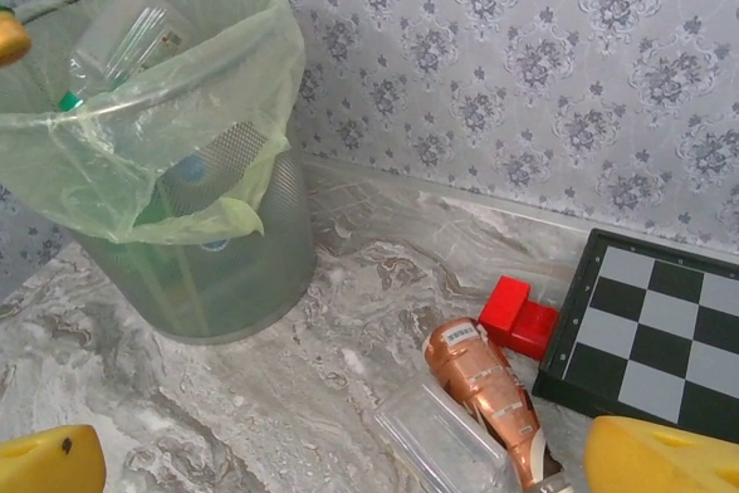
Compared with the spot now at the image centre, does the red block at (519,325) slip out of the picture later or earlier when the camera turns right?

later

Scanning the gripper right-to-left across the camera view, does it line up with the red block at (519,325) before or after crossing where it is now?

before

